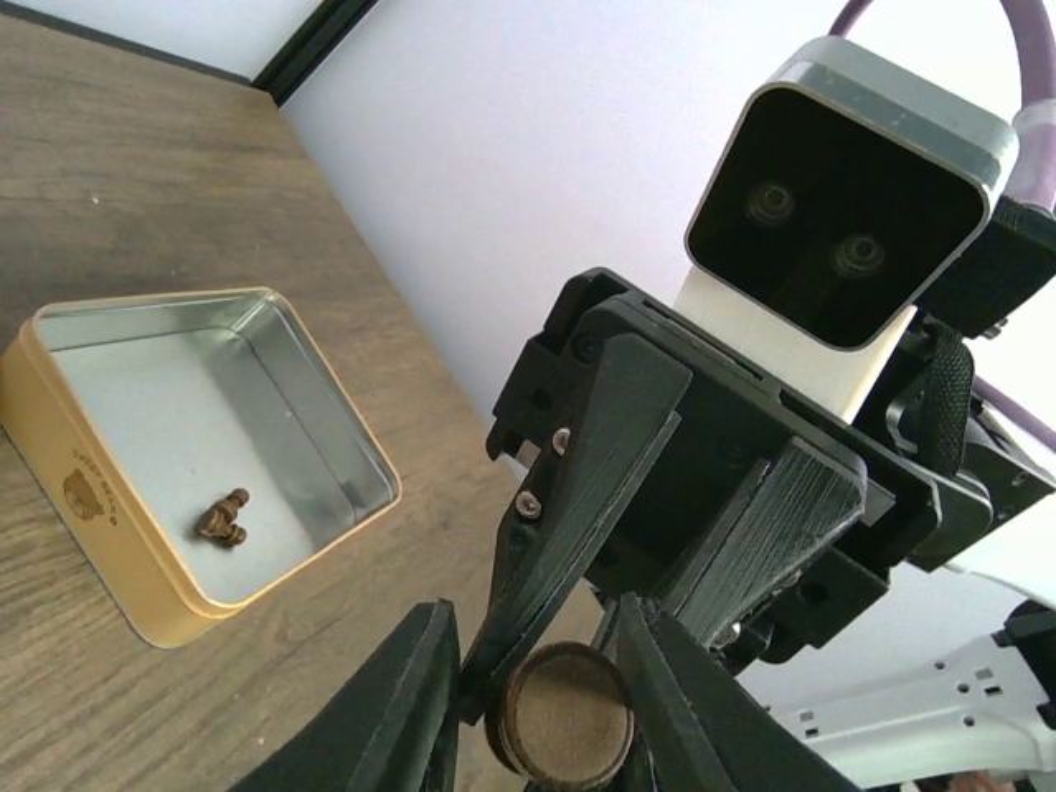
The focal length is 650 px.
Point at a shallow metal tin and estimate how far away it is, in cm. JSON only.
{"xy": [188, 396], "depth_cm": 42.9}
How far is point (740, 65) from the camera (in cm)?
62.2
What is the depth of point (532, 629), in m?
0.099
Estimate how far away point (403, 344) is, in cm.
68.3
